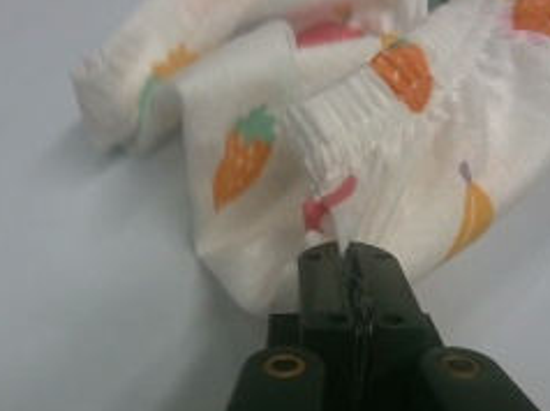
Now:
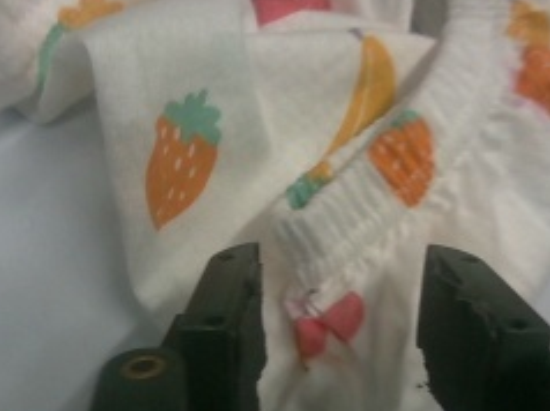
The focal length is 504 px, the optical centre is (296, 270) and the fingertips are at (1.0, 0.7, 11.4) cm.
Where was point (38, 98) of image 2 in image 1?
[137, 134]
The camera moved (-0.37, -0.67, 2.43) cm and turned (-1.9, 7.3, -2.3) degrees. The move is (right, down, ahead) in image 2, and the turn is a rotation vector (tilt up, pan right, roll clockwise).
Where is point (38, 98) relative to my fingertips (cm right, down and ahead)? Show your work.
Same point in image 1: (137, 134)
Lens distortion: small, but the parallax is too slight for a reliable depth
Estimated depth ~ 12.2 cm
Right of the camera = (x - centre x) * depth / focal length = (38 - 296) * 12.2 / 504 = -6.2 cm
Down from the camera = (y - centre y) * depth / focal length = (98 - 270) * 12.2 / 504 = -4.2 cm
From the fingertips = (right, down, depth) - fingertips = (-6.2, -4.2, 12.2) - (1.0, 0.7, 11.4) = (-7.2, -4.9, 0.8) cm
Is that point where the fingertips would close? no
